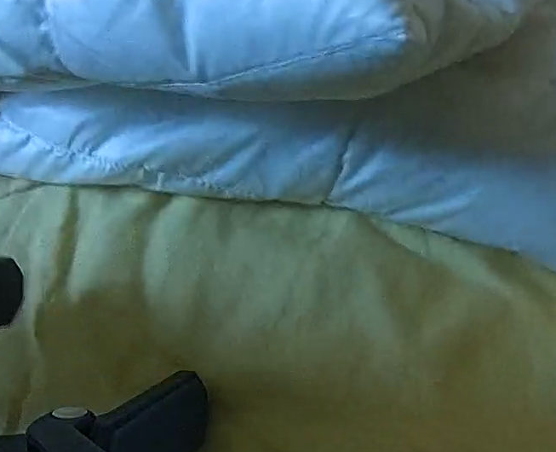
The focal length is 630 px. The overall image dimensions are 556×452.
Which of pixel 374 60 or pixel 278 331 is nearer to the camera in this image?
pixel 374 60

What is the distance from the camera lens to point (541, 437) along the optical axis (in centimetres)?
12.7

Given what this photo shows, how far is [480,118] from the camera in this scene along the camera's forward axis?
154mm

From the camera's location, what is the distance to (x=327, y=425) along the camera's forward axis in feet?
0.452

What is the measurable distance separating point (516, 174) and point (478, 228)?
18 millimetres

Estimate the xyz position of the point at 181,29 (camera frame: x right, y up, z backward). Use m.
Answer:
(-0.019, 0.037, -0.115)

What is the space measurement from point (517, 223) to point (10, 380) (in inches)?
5.60

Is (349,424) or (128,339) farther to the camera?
(128,339)

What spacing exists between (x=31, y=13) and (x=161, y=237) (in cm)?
7.8

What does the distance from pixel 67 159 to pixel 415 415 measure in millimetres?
130

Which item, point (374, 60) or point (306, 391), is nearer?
point (374, 60)

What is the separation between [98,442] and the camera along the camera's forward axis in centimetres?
9.5

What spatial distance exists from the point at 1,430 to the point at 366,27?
0.431 ft

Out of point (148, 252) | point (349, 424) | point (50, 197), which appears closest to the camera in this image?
point (349, 424)

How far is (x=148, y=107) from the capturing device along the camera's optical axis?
173mm

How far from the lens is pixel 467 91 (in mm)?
155

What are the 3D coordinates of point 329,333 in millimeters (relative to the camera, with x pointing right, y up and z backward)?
(12, -26, -154)

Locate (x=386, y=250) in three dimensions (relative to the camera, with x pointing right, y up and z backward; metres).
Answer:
(0.029, -0.007, -0.169)

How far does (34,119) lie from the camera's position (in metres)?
0.193

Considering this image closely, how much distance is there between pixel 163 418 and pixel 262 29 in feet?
0.236

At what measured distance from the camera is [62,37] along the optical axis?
0.422 ft

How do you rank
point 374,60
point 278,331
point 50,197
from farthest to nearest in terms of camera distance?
1. point 50,197
2. point 278,331
3. point 374,60

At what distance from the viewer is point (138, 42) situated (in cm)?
12.0
